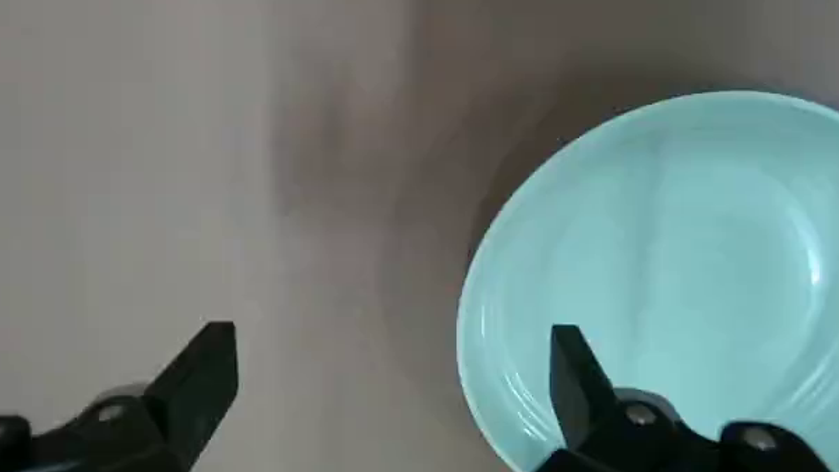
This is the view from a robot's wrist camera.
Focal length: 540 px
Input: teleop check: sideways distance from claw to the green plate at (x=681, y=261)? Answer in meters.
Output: right: 0.118m
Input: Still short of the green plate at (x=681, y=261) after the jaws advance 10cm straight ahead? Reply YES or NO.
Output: NO
